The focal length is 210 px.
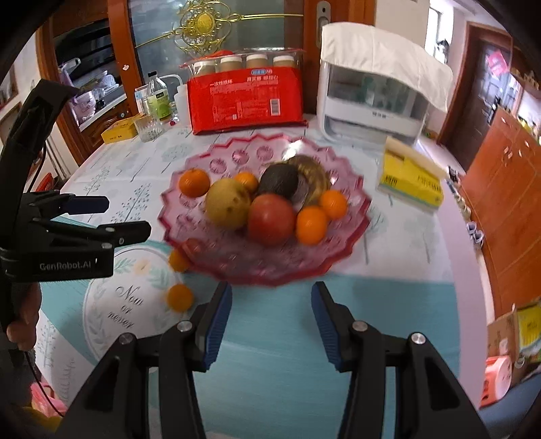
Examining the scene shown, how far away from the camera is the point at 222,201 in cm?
25.0

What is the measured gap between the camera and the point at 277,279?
0.182 meters

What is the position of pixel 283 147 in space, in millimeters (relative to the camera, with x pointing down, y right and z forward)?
(-150, 22, 340)

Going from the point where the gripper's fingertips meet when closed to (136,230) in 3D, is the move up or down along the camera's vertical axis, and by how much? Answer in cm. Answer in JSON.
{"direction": "up", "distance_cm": 3.8}

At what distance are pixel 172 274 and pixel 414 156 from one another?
1.468 feet

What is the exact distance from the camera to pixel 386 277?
251mm

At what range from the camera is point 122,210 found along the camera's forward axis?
336 millimetres

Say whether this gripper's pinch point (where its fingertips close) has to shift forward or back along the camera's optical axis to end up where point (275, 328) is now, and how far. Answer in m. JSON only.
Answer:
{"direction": "forward", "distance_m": 0.092}

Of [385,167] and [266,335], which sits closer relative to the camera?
[266,335]

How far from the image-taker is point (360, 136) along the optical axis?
1.379 ft

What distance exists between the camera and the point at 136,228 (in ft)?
0.463

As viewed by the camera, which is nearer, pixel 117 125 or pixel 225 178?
pixel 225 178

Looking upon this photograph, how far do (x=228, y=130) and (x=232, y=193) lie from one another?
325 mm

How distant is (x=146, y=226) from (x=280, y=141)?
271mm

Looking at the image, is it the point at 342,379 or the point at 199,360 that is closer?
the point at 199,360

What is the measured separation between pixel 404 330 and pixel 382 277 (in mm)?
83

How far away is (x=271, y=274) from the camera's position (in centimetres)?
19.7

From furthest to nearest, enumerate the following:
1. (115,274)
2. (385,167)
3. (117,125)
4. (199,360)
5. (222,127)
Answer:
(117,125)
(222,127)
(385,167)
(115,274)
(199,360)

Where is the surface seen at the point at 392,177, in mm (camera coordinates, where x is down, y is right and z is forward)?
(-97, 215, 312)

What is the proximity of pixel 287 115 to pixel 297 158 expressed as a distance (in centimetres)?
22.5

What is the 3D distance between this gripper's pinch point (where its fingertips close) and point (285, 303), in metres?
0.121

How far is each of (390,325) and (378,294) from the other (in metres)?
0.046

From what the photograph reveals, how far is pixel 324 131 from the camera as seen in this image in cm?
42.8

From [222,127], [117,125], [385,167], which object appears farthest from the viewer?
[117,125]

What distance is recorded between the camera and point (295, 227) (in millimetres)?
241

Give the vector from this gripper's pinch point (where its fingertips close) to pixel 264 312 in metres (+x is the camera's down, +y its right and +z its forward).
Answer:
(0.058, -0.009, 0.103)

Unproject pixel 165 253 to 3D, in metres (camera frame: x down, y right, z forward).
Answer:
(0.032, -0.158, 0.280)
